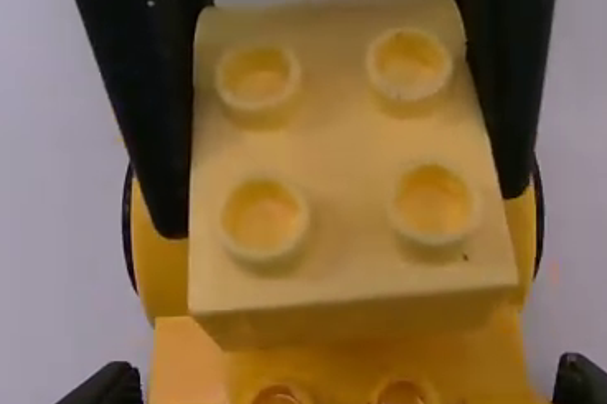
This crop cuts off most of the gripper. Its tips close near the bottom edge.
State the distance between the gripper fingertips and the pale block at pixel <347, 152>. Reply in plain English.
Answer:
The separation between the fingertips and the pale block at pixel <347, 152> measures 4 cm.
